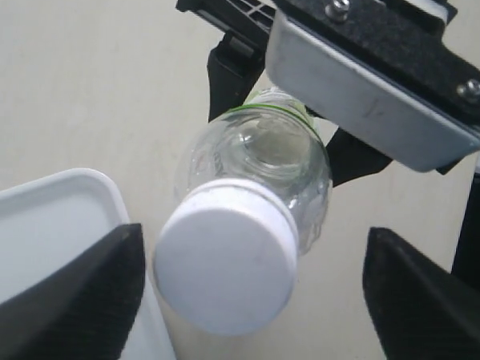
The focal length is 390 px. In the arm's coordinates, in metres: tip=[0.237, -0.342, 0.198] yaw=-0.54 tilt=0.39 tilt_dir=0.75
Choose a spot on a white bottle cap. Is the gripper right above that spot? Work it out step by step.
White bottle cap: at (226, 265)
Where the gripper would land: (260, 255)
Error right in the picture ≈ -0.010 m
Error up in the picture ≈ 0.002 m
Picture right, in the arm's axes = (cos(yaw), sin(yaw)) = (cos(-0.54), sin(-0.54)) = (0.858, -0.514)
Picture up, in the arm's axes = (-sin(yaw), cos(yaw)) = (0.514, 0.858)
Move = error right × picture right + error up × picture up = -0.010 × (0.858, -0.514) + 0.002 × (0.514, 0.858) = (-0.008, 0.007) m
Goal = tip + move = (0.237, -0.342) + (-0.008, 0.007) = (0.229, -0.335) m
Distance to move = √((-0.008)² + 0.007²) = 0.011 m
Lined up (within 0.02 m)? 0.011 < 0.02, so yes
